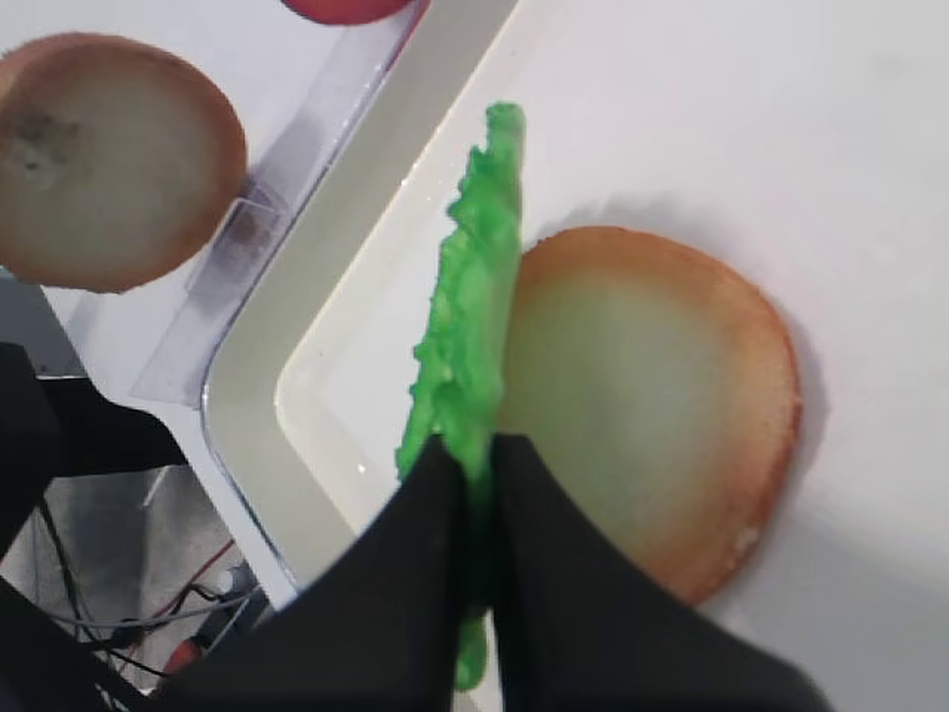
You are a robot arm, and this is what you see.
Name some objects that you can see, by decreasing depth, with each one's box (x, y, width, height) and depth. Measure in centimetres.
- clear plastic strip: [130, 0, 297, 409], 28.7 cm
- white plastic tray: [208, 0, 741, 712], 18.0 cm

